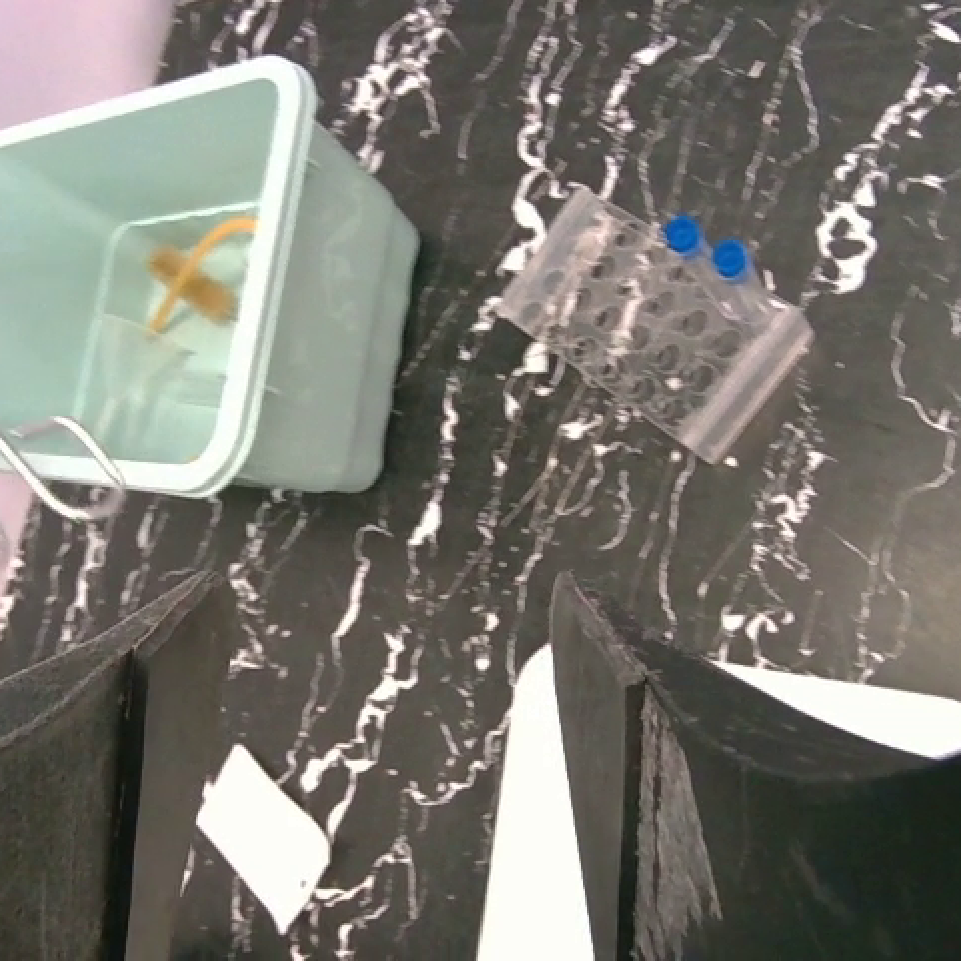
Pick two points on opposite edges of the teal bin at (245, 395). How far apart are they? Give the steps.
True size ≈ 21.2 cm
Opposite edges: (142, 489), (212, 72)
Size in pixels = √((212 - 142)² + (489 - 72)²) = 423 px
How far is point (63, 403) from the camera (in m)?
0.610
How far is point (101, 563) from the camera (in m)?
0.645
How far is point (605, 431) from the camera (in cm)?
44.4
